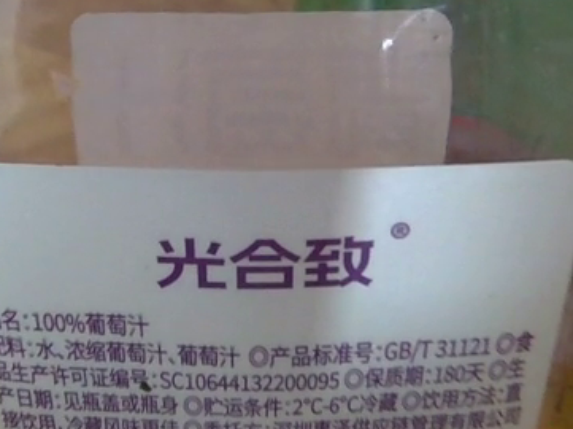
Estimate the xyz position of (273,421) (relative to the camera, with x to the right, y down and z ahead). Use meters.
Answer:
(-0.001, 0.019, 0.059)

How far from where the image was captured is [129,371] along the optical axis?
0.058 m

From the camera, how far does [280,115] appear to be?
2.14 inches

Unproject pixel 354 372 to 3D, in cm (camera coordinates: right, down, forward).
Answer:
(0.6, 1.4, 5.8)

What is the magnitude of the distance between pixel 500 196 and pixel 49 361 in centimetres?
4.3

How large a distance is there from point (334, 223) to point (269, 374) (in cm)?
1.5

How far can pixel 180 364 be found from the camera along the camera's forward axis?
5.7cm

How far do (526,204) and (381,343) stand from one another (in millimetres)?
18

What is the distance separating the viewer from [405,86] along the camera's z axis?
0.057 m

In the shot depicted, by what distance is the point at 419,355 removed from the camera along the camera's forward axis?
5.9 cm

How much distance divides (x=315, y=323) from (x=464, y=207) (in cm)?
1.6

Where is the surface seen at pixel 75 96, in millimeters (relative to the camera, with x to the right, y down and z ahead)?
(-19, -11, 56)

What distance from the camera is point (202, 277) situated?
0.055m

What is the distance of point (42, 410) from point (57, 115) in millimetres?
28

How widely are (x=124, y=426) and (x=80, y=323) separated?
11mm

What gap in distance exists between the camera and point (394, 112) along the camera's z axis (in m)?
0.056

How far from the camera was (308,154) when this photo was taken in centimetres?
5.4

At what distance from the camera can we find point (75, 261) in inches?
2.15
